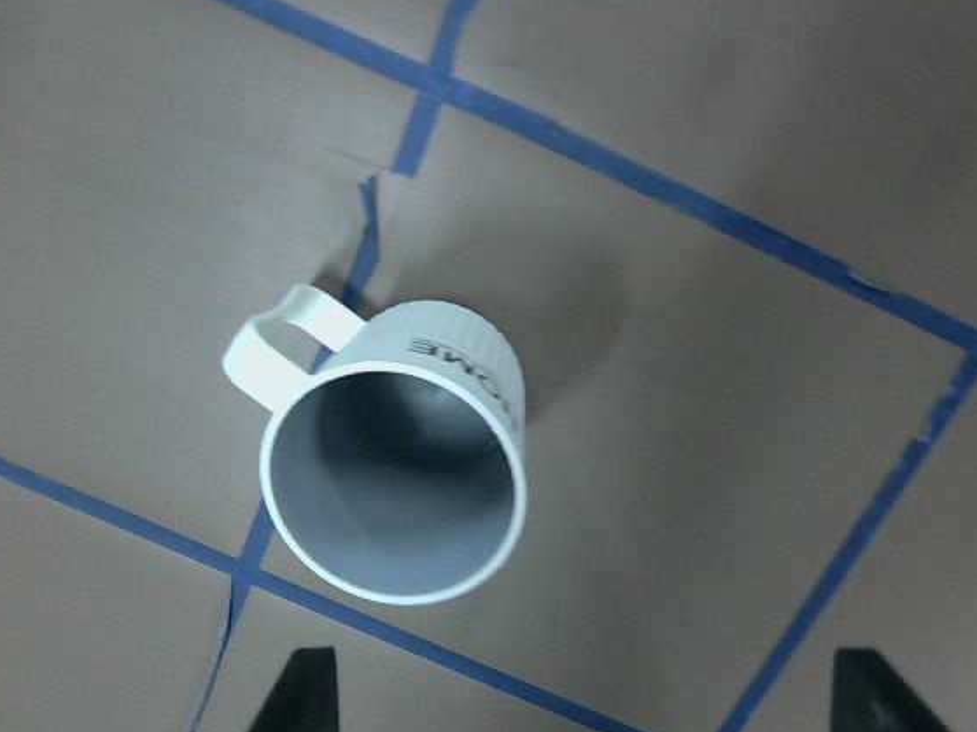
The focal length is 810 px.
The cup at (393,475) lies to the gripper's left.
